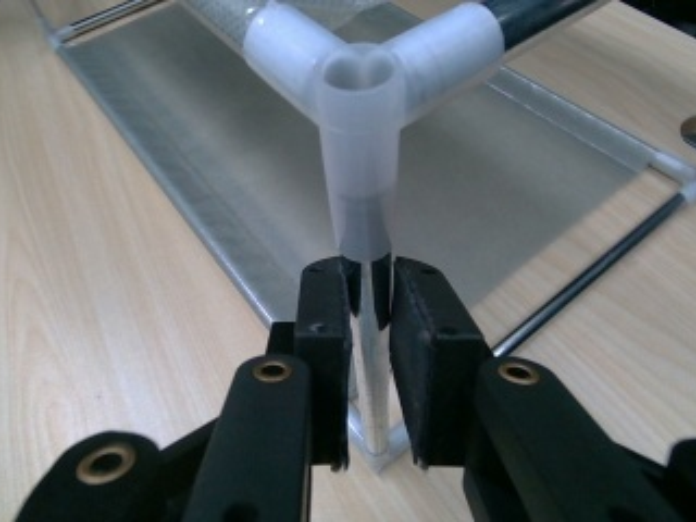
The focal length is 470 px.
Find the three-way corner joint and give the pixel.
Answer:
[362, 120]

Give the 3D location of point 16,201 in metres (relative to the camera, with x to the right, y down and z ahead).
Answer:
(-0.240, -0.043, 0.327)

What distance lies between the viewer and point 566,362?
0.243 meters

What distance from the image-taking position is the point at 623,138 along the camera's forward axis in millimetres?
328

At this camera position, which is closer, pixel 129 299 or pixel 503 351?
pixel 503 351

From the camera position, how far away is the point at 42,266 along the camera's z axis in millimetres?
293

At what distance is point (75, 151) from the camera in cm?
35.3

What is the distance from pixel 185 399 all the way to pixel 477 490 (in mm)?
202

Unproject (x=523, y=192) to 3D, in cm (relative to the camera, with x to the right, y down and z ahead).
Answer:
(11.0, -4.3, 30.5)

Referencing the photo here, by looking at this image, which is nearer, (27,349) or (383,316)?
(383,316)

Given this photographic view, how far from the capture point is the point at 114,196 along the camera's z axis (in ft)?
1.060

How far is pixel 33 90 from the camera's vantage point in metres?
0.402

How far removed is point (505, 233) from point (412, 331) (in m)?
0.223

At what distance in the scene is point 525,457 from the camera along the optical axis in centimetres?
5.5

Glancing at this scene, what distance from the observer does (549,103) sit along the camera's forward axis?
350mm

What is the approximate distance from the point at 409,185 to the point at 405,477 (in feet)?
0.582

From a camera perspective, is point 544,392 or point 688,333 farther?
point 688,333

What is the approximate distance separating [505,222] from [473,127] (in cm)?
8.7
